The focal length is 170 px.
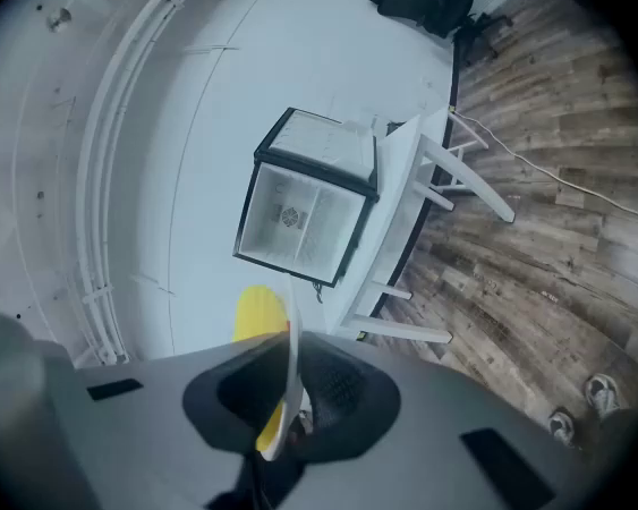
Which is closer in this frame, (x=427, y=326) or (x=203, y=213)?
(x=427, y=326)

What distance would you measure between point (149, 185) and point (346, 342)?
1980 millimetres

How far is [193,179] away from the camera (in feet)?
3.66

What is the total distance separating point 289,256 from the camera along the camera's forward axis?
821 mm

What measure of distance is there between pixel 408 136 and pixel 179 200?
1650mm

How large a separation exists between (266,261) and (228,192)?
2.876 feet

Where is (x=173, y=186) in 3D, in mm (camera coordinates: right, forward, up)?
(-1244, 1109, 593)

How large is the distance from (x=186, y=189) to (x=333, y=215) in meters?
1.27

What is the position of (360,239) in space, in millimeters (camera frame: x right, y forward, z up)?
(168, 677, 60)

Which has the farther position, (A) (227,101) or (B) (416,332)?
(A) (227,101)

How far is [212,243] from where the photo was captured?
1288 mm

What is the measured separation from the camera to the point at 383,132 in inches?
41.51

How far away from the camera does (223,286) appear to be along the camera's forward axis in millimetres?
1407

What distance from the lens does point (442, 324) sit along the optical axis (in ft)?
3.01

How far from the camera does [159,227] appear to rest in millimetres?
1194

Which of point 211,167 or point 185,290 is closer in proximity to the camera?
point 211,167

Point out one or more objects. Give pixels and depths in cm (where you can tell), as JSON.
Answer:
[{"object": "corn", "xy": [257, 312]}, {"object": "small fridge", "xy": [304, 211], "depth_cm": 82.9}]

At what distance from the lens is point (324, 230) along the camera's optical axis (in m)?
0.86
